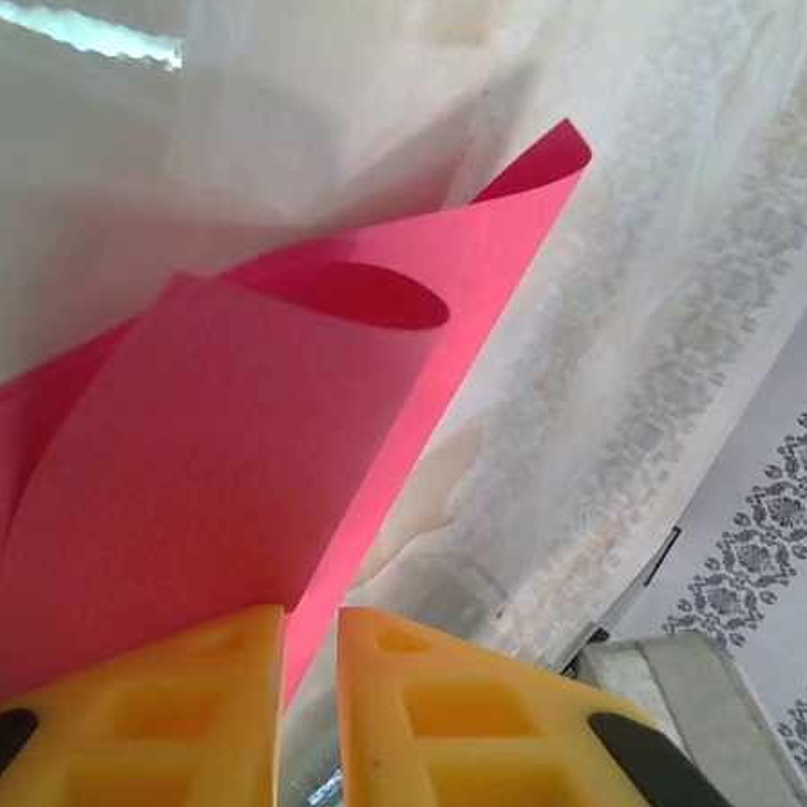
To center the paper located at [201, 464] on the tool axis, the gripper moves ten millimetres to the left and thirty-six millimetres up.
